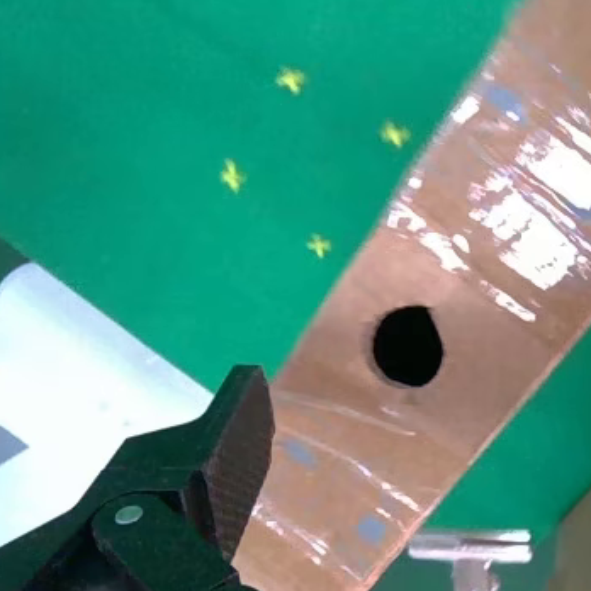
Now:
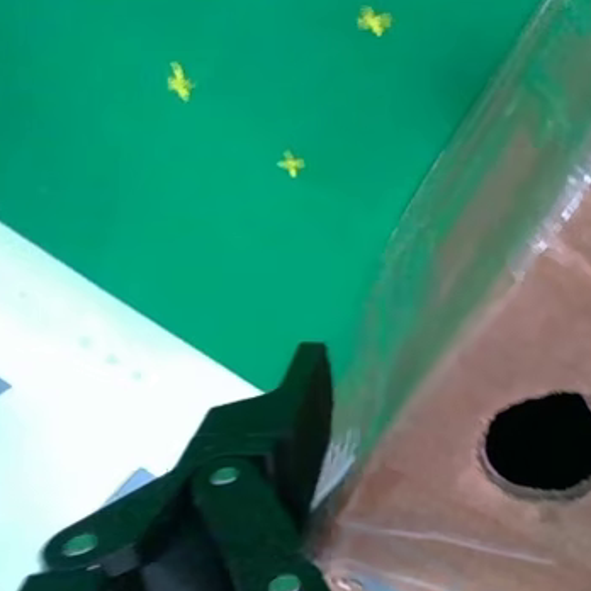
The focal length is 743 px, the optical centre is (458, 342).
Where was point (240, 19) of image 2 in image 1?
[286, 128]
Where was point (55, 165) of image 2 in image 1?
[116, 237]
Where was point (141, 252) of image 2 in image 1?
[182, 314]
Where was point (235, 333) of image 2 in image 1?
hidden
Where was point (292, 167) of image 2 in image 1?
[320, 248]
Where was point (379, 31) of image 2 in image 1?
[399, 143]
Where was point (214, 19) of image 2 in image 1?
[265, 127]
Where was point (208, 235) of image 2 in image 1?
[241, 302]
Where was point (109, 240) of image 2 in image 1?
[155, 303]
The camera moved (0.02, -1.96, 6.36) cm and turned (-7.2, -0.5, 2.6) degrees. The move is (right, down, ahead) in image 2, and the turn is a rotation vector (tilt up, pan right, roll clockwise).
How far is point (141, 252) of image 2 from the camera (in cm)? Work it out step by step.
Same point in image 1: (182, 314)
Lens distortion: small
Corrected for the turn = (182, 314) rotated by (7.2, 0.5, -2.6) degrees = (183, 232)
Shift in x = 183 − 141 = 42 px
Pixels from centre = 183 − 458 = -275 px
Depth = (focal length × move right − pixels from centre × move ahead) ÷ shift = (743 × 0.02 − (-275) × 6.36) ÷ 42 = (14.86 − (-1749)) ÷ 42 = 1763.86 ÷ 42 = 42.0 cm
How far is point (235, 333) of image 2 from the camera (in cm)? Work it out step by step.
Same point in image 1: hidden, so can't triangulate
Depth by eye ≈ 42.9 cm
